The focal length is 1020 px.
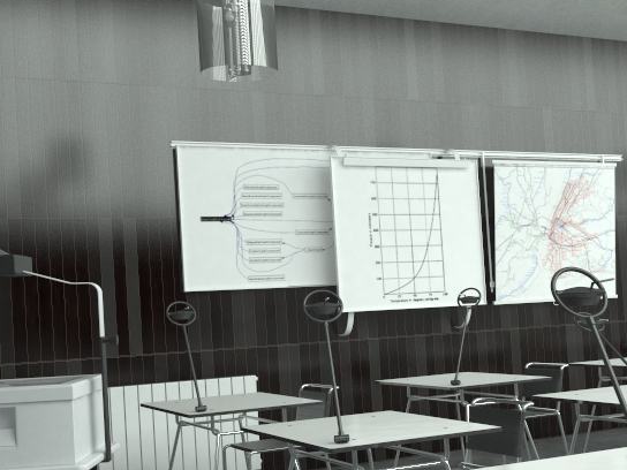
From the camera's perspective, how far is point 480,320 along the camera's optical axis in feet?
25.2

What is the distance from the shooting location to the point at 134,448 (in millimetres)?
6500

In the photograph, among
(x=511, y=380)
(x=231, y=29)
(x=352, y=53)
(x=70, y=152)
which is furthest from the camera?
(x=352, y=53)

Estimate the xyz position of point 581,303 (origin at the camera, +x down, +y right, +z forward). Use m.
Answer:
(0.16, 0.61, 2.29)

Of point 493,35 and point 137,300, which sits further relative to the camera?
point 493,35

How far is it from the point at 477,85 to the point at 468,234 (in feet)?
4.10

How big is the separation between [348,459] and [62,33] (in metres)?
3.41

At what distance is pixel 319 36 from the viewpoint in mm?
7407

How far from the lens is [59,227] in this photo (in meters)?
6.52

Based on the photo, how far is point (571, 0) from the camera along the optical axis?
7.81 m

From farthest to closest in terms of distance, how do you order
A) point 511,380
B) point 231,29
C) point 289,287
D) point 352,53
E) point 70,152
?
point 352,53 > point 289,287 > point 70,152 > point 511,380 > point 231,29

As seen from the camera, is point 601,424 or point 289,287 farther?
point 601,424

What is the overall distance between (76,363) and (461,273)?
2744 mm

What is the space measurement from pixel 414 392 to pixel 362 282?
3.19ft

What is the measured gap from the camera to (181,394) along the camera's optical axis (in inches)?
261

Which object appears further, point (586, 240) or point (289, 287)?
point (586, 240)

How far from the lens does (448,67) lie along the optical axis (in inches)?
308

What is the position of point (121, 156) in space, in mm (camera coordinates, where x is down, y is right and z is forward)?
(-502, -1220, 6724)

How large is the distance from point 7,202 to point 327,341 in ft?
11.0

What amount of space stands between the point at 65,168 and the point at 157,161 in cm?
58

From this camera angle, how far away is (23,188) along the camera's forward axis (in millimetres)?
6462

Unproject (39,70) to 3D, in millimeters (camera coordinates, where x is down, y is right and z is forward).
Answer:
(-1016, -1688, 6591)

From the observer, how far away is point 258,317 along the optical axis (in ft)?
22.9
